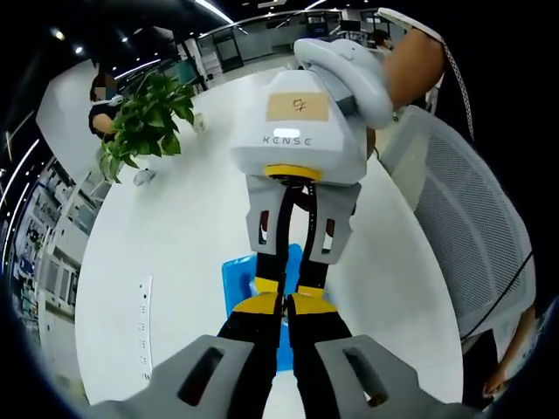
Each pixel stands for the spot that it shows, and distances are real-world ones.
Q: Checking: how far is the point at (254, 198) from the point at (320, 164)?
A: approx. 8.1 centimeters
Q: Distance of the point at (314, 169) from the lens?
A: approx. 7.6 centimeters
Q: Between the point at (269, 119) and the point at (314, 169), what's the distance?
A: approx. 2.8 centimeters
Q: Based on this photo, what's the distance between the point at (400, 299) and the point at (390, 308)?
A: approx. 2.1 centimeters
